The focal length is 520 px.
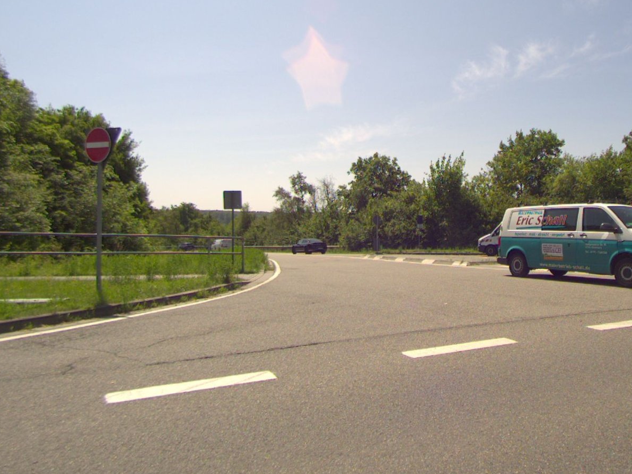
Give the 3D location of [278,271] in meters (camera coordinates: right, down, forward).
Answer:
(-1.04, 0.95, 15.61)

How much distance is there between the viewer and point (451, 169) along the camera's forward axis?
131ft

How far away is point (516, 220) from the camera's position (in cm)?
1411

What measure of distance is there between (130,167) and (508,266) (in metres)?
35.7

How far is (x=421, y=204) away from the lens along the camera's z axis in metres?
42.5

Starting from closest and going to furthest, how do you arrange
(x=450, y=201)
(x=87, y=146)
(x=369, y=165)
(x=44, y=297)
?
(x=44, y=297), (x=87, y=146), (x=450, y=201), (x=369, y=165)

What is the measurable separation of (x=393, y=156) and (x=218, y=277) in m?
46.1

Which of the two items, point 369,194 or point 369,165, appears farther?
point 369,165

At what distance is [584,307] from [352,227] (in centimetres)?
4008

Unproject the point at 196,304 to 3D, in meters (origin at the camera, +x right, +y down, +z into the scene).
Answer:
(-1.94, 1.06, 9.09)

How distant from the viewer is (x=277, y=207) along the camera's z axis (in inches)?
2810

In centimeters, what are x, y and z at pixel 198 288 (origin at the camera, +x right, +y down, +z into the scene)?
(-226, 96, 1070)

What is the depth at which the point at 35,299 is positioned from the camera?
8.28m

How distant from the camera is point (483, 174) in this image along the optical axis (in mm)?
41956

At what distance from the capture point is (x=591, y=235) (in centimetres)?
1172

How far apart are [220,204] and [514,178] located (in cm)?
2965

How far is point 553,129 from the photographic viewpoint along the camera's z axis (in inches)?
1719

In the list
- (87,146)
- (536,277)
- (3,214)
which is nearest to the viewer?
(87,146)

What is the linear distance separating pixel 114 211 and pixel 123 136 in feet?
46.4

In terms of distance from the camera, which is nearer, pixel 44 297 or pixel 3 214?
pixel 44 297

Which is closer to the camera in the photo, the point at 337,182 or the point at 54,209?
the point at 54,209

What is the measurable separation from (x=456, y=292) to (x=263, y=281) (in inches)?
192

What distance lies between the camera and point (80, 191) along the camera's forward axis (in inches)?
1231
